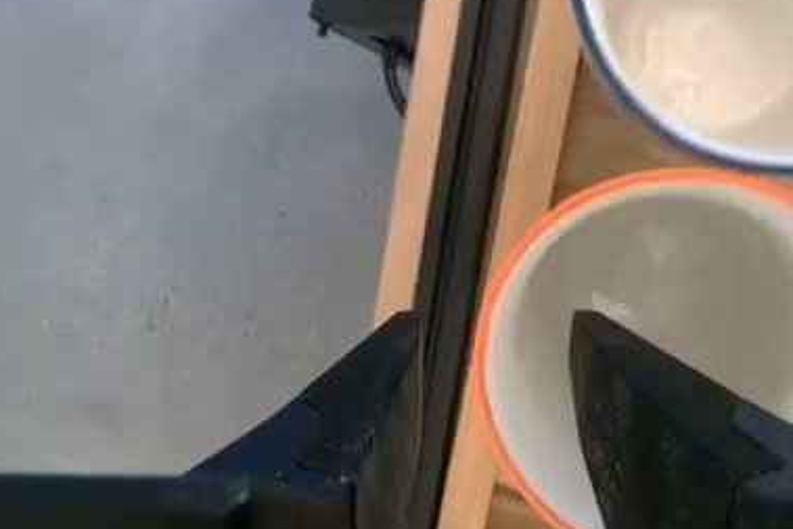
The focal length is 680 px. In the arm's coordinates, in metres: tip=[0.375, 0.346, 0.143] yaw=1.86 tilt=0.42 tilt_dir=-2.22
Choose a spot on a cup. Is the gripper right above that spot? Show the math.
Cup: pixel (743, 30)
Going straight down, the gripper lands at: (518, 311)
Offset right in the picture: about 0.060 m
Offset up in the picture: about 0.078 m
Picture right, in the arm's axes = (cos(yaw), sin(yaw)) = (cos(1.86), sin(1.86)) = (-0.285, 0.958)
Picture up, in the arm's axes = (-sin(yaw), cos(yaw)) = (-0.958, -0.285)
Move = offset right * picture right + offset up * picture up = 0.060 * (-0.285, 0.958) + 0.078 * (-0.958, -0.285) = (-0.092, 0.035) m
Goal = tip + move = (0.375, 0.346) + (-0.092, 0.035) = (0.283, 0.381) m
Distance to move = sqrt((-0.092)^2 + 0.035^2) = 0.098 m
Lined up (within 0.02 m)? 0.098 >= 0.02, so no
